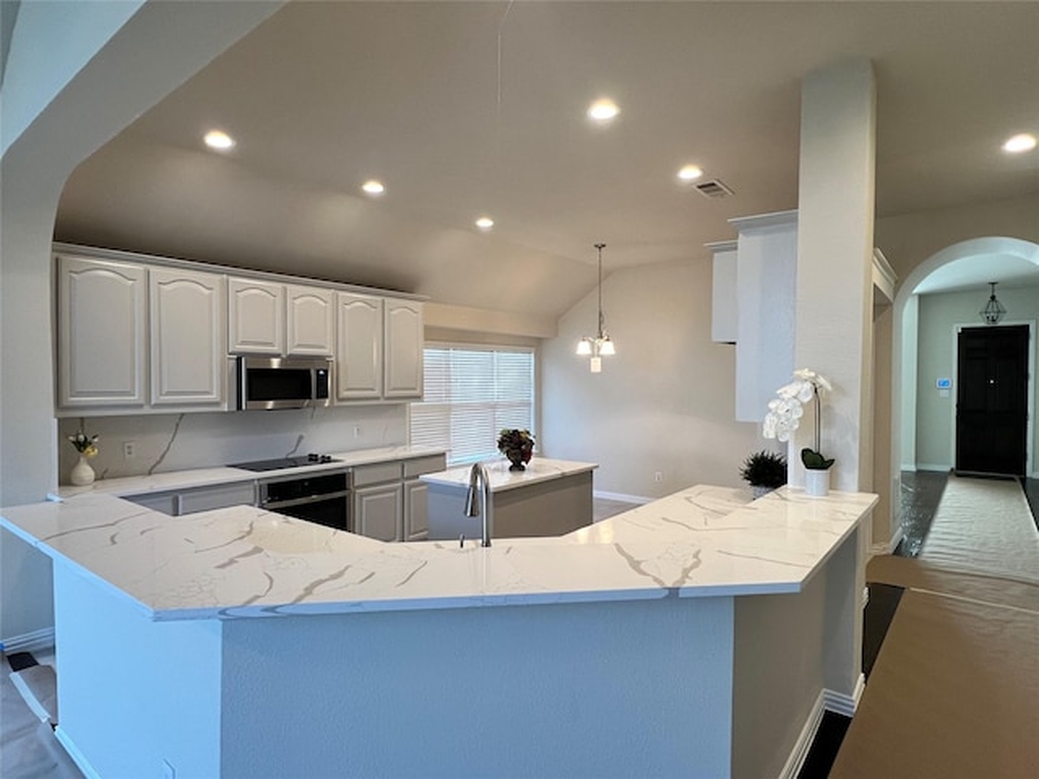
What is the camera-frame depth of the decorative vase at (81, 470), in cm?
342.2
